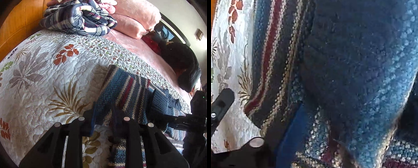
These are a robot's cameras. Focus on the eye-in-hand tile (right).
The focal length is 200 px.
Is the spot at pixel column 221, row 21 nearer to the point the photo was taken from than the spot at pixel column 273, row 132? True or false? false
Estimate the distance from the camera to the spot at pixel column 393, row 158. Answer in a sentence. Measured from the camera, the spot at pixel column 393, row 158 is 0.124 m away.
Is the spot at pixel column 378, row 1 less than 0.04 m from the camera? True or false? false
